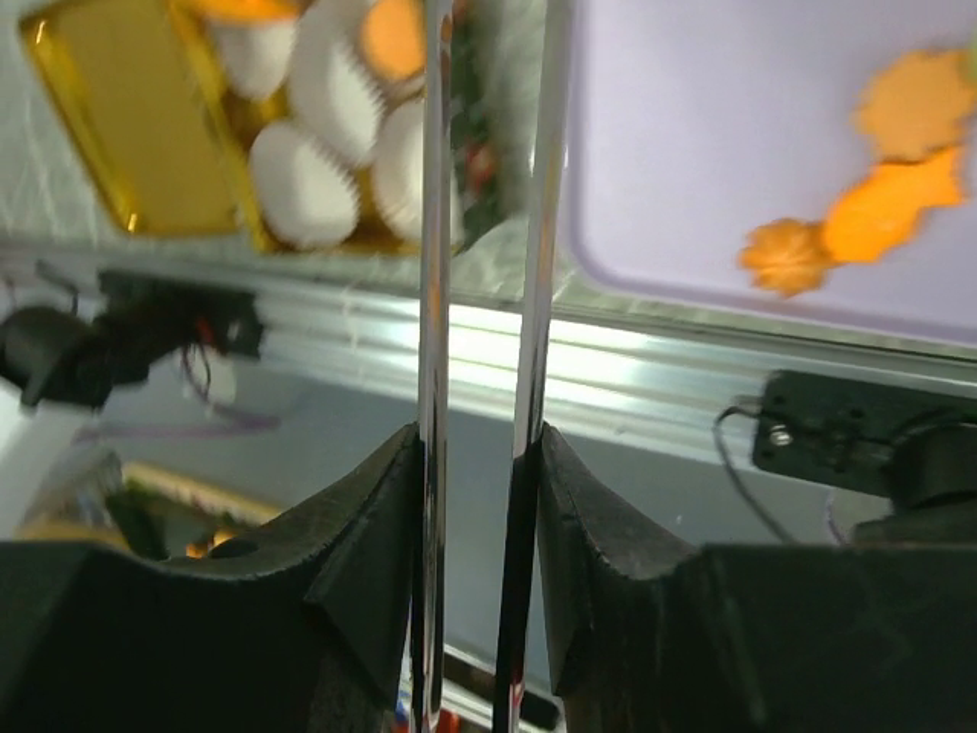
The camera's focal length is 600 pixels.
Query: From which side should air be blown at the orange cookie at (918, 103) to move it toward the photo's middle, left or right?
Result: Right.
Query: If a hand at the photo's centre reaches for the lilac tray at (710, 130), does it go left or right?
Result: Right.
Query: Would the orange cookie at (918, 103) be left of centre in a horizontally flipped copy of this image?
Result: Yes.
